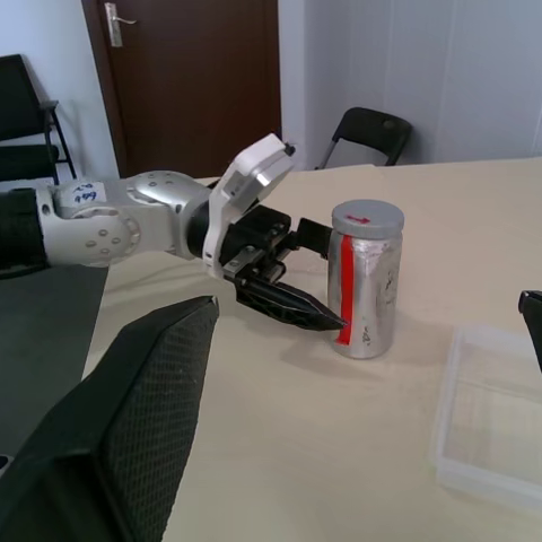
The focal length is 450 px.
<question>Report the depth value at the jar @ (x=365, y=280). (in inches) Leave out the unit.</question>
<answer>11.9</answer>
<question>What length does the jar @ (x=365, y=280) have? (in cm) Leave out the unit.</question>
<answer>11.7</answer>
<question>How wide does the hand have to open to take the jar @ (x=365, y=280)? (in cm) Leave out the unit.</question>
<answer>5.0</answer>
